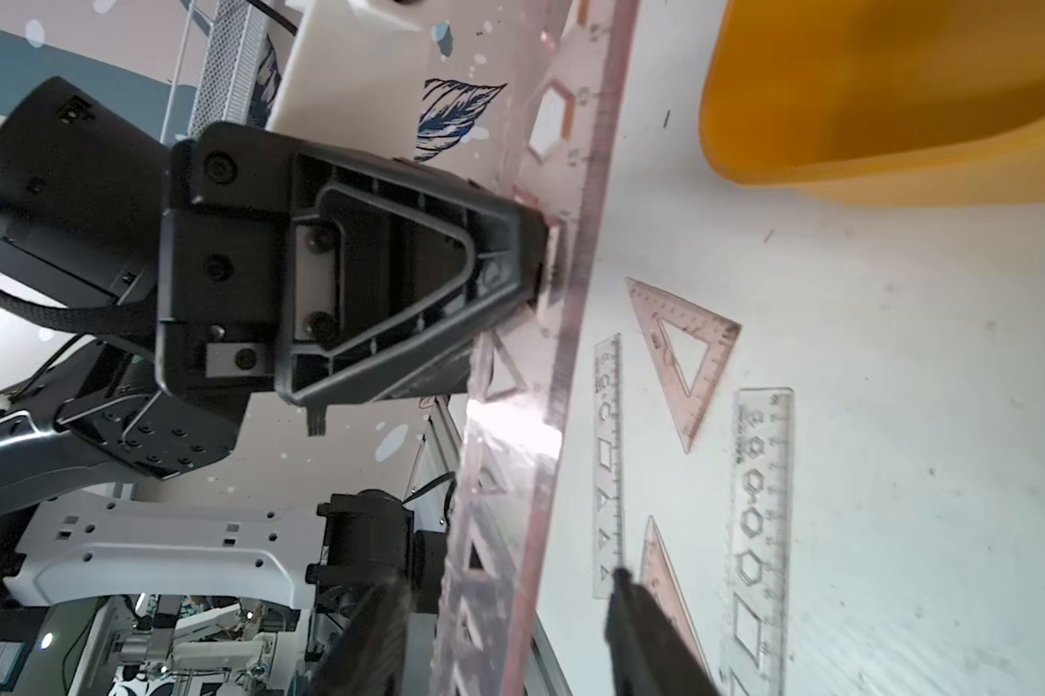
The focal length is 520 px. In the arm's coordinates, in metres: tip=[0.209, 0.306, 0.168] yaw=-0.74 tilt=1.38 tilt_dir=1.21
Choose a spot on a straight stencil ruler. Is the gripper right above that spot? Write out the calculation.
Straight stencil ruler: at (758, 544)
Going straight down, the gripper lands at: (984, 671)
Gap right in the picture ~ -0.062 m
Gap up in the picture ~ 0.050 m
Picture right, in the arm's axes = (cos(yaw), sin(yaw)) = (cos(-0.74), sin(-0.74)) = (0.738, -0.674)
Picture up, in the arm's axes = (-sin(yaw), cos(yaw)) = (0.674, 0.738)
Move = gap right * picture right + gap up * picture up = -0.062 * (0.738, -0.674) + 0.050 * (0.674, 0.738) = (-0.012, 0.079) m
Target = tip + move = (0.209, 0.306) + (-0.012, 0.079) = (0.197, 0.385) m
Distance to move = sqrt((-0.012)**2 + 0.079**2) = 0.080 m
Lined up (within 0.02 m)? 0.080 >= 0.02, so no
